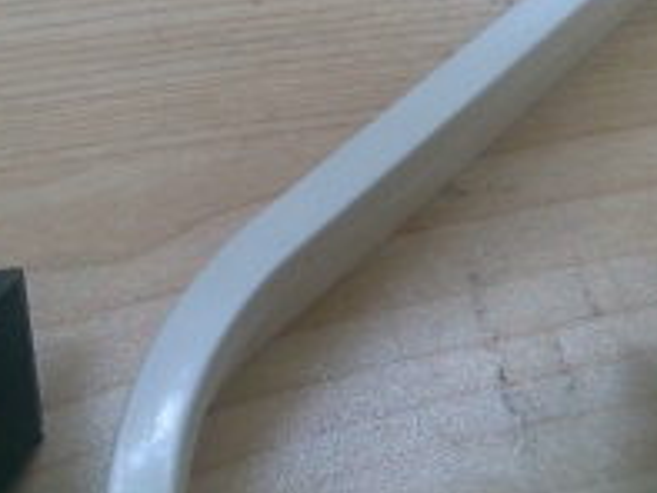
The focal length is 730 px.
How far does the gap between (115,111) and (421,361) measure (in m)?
0.07

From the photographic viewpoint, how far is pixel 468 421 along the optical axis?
100 mm

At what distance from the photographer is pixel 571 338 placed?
10.6cm

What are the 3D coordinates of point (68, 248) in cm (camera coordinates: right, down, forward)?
(-4.0, 0.0, 10.9)

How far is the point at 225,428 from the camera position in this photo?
9.8 cm

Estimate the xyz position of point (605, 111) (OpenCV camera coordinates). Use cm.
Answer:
(4.7, -2.3, 12.6)

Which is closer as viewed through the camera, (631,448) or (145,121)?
(631,448)

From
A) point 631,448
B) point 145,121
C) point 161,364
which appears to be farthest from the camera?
point 145,121

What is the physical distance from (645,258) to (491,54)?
44 mm

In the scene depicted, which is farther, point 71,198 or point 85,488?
point 71,198

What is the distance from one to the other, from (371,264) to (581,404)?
0.04 m

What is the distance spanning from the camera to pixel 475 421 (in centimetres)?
10.0

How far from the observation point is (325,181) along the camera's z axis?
0.278 ft

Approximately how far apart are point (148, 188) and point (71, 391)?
0.03m

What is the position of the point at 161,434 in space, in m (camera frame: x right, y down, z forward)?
(-0.017, 0.019, 0.072)

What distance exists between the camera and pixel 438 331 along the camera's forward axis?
106mm

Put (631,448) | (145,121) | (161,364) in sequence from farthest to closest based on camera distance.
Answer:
(145,121)
(631,448)
(161,364)

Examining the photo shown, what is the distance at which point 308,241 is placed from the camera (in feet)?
0.27

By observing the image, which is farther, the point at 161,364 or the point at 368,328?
the point at 368,328

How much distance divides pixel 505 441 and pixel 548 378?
0.038 ft

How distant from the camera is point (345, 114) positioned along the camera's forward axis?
0.12m

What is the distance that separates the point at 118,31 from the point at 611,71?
8.8 cm

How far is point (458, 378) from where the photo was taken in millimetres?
103
